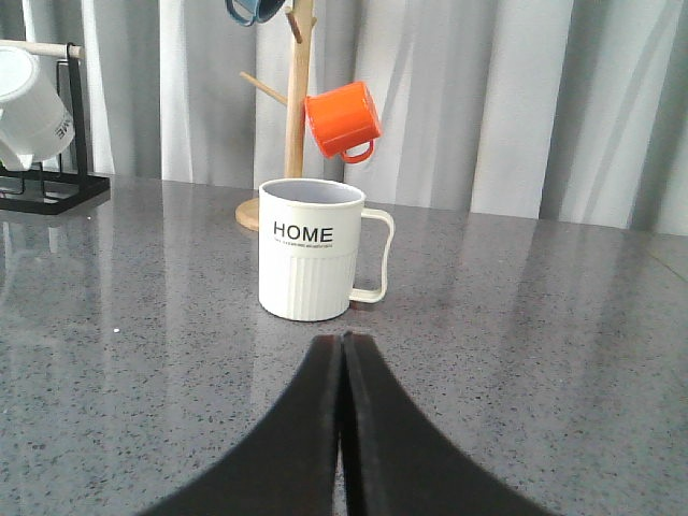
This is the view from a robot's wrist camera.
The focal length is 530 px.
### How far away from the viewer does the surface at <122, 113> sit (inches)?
30.3

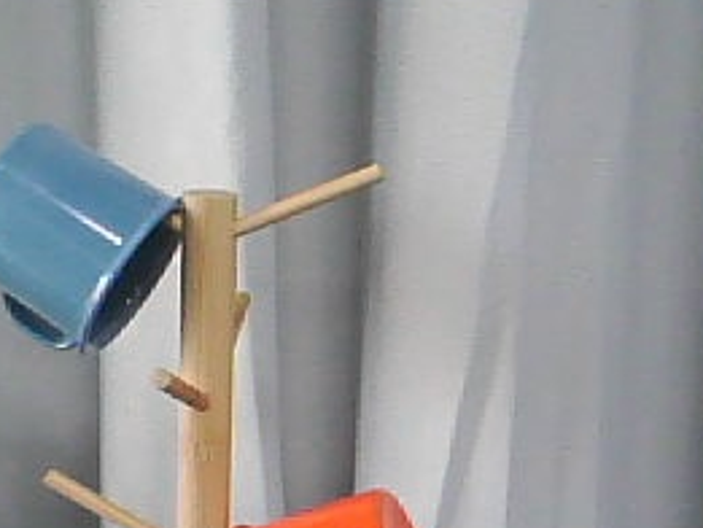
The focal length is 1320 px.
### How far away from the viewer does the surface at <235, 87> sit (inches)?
25.1

